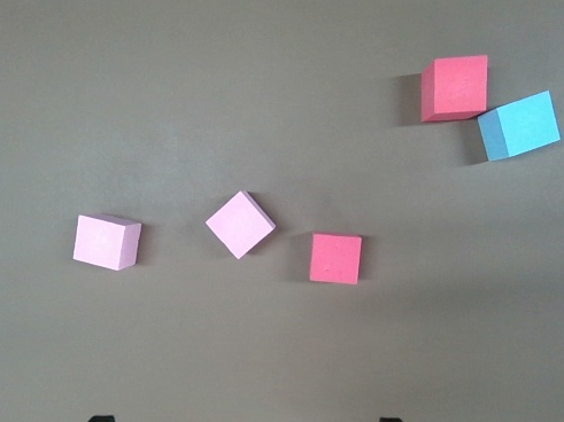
Hey, how wide's the red block in inches? Leave out the unit.
Answer:
2.4
Estimate the camera's range to the red block. Measure in inches. Leave out the unit.
Answer:
22.1
